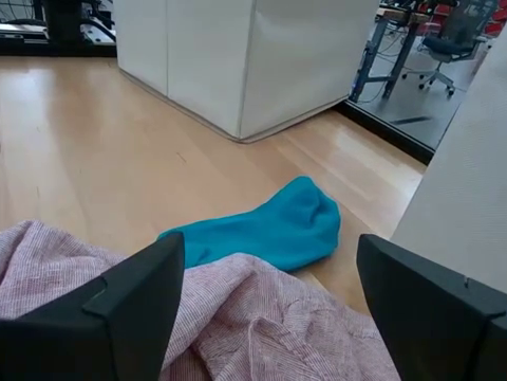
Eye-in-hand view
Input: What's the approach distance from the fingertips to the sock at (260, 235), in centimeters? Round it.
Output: 17 cm
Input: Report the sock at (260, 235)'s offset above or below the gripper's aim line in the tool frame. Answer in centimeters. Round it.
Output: down: 8 cm
